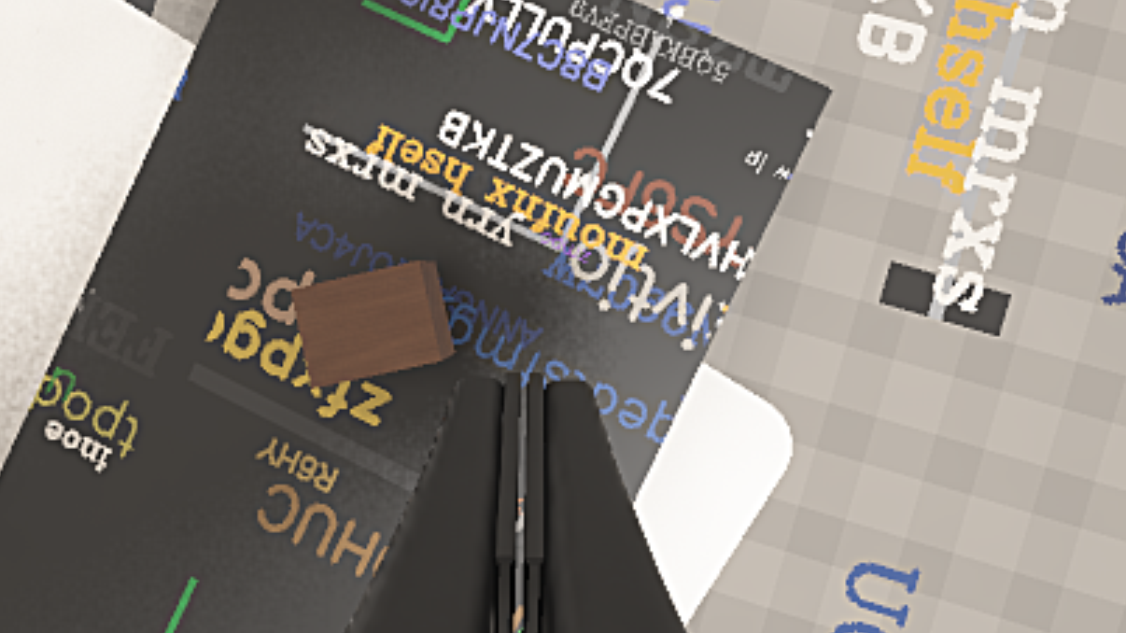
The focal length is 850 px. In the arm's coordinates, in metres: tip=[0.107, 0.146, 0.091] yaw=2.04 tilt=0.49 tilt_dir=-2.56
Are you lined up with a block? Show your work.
Block: pixel (373, 323)
Going straight down, the gripper lands at: (549, 351)
Gap right in the picture ≈ -0.034 m
Gap up in the picture ≈ 0.006 m
Picture right, in the arm's axes = (cos(yaw), sin(yaw)) = (cos(2.04), sin(2.04)) = (-0.452, 0.892)
Picture up, in the arm's axes = (-sin(yaw), cos(yaw)) = (-0.892, -0.452)
Move = gap right × picture right + gap up × picture up = -0.034 × (-0.452, 0.892) + 0.006 × (-0.892, -0.452) = (0.010, -0.033) m
Goal = tip + move = (0.107, 0.146) + (0.010, -0.033) = (0.117, 0.113) m
Length of the move = √(0.010² + (-0.033)²) = 0.034 m
Lined up (within 0.02 m)? 0.034 ≥ 0.02, so no
